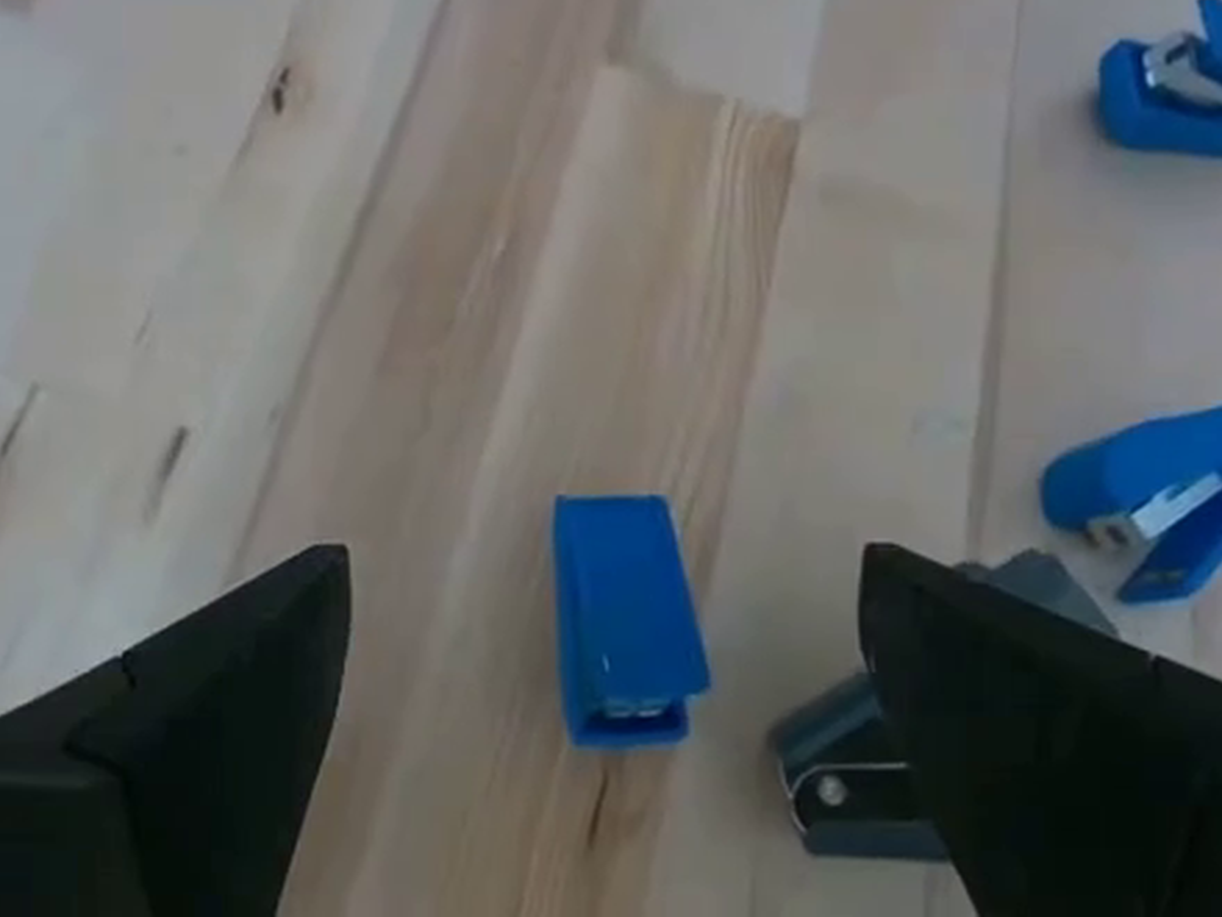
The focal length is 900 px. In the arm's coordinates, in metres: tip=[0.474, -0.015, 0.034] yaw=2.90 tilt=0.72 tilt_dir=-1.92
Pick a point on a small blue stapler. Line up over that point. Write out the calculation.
Small blue stapler: at (626, 621)
Where the gripper would land: (586, 610)
Gap right in the picture ≈ 0.005 m
Gap up in the picture ≈ -0.002 m
Picture right, in the arm's axes = (cos(yaw), sin(yaw)) = (cos(2.90), sin(2.90)) = (-0.971, 0.239)
Picture up, in the arm's axes = (-sin(yaw), cos(yaw)) = (-0.239, -0.971)
Move = gap right × picture right + gap up × picture up = 0.005 × (-0.971, 0.239) + (-0.002) × (-0.239, -0.971) = (-0.004, 0.003) m
New position = tip + move = (0.474, -0.015) + (-0.004, 0.003) = (0.470, -0.012) m
Length of the move = √((-0.004)² + 0.003²) = 0.005 m
Lined up before the move (within 0.02 m)? 0.005 < 0.02, so yes
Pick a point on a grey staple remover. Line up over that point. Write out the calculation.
Grey staple remover: at (854, 754)
Where the gripper would land: (586, 610)
Gap right in the picture ≈ 0.041 m
Gap up in the picture ≈ -0.020 m
Picture right, in the arm's axes = (cos(yaw), sin(yaw)) = (cos(2.90), sin(2.90)) = (-0.971, 0.239)
Picture up, in the arm's axes = (-sin(yaw), cos(yaw)) = (-0.239, -0.971)
Move = gap right × picture right + gap up × picture up = 0.041 × (-0.971, 0.239) + (-0.020) × (-0.239, -0.971) = (-0.035, 0.029) m
New position = tip + move = (0.474, -0.015) + (-0.035, 0.029) = (0.439, 0.014) m
Length of the move = √((-0.035)² + 0.029²) = 0.045 m
Lined up before the move (within 0.02 m)? 0.045 ≥ 0.02, so no
